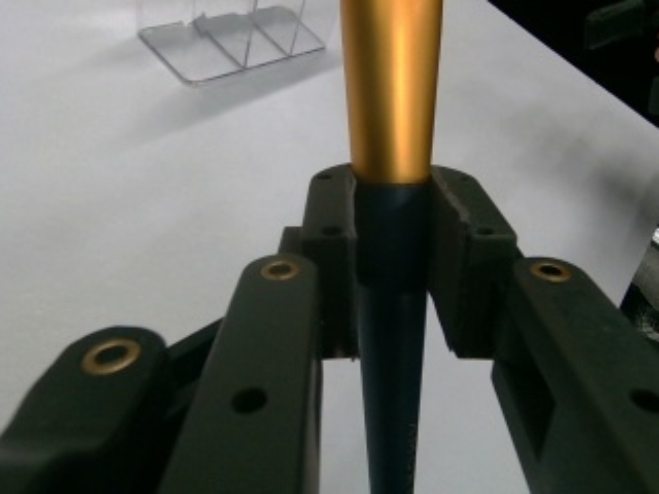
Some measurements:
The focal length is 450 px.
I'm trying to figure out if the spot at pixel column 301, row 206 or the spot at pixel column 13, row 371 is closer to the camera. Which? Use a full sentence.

Of the spot at pixel column 301, row 206 and the spot at pixel column 13, row 371, the lower depth value goes to the spot at pixel column 13, row 371.

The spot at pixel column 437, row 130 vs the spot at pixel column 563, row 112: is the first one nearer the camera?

yes

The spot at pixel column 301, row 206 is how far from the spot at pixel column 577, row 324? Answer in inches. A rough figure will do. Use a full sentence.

The actual distance between the spot at pixel column 577, row 324 and the spot at pixel column 301, row 206 is close to 8 inches.

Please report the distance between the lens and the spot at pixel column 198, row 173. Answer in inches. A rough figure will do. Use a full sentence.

Relative to the camera, the spot at pixel column 198, row 173 sits at a depth of 10 inches.

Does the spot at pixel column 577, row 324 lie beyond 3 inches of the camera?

no

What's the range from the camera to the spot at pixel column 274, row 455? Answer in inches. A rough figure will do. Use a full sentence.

From where the picture was taken, the spot at pixel column 274, row 455 is about 2 inches away.

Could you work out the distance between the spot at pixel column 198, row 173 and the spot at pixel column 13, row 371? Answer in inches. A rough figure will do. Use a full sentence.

The 3D distance between the spot at pixel column 198, row 173 and the spot at pixel column 13, row 371 comes to 5 inches.

